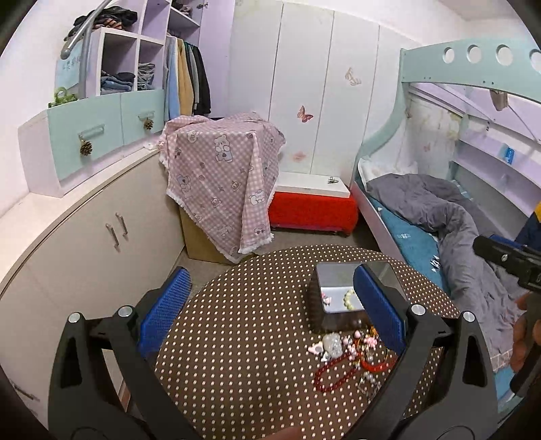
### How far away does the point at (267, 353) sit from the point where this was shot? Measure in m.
About 0.242 meters.

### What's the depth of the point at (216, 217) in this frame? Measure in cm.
About 107.9 centimeters.

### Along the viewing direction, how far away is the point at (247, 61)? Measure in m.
About 1.296 meters.

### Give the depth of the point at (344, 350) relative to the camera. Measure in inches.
About 9.7 inches.

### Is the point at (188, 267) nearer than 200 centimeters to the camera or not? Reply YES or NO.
YES.

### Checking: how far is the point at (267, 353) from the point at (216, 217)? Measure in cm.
About 89.7 centimeters.

